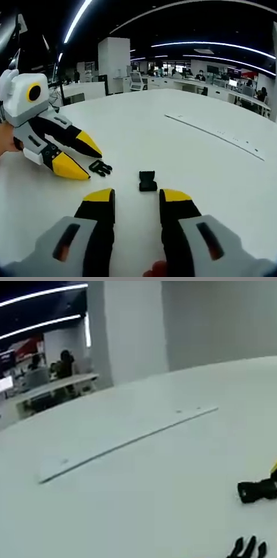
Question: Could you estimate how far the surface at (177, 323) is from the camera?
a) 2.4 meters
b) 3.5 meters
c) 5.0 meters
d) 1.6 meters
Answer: b

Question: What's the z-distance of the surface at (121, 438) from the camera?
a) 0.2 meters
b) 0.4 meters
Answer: b

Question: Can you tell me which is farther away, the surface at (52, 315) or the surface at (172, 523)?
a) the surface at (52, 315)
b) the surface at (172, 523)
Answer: a

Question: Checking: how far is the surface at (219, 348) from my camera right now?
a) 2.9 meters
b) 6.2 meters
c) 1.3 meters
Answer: a

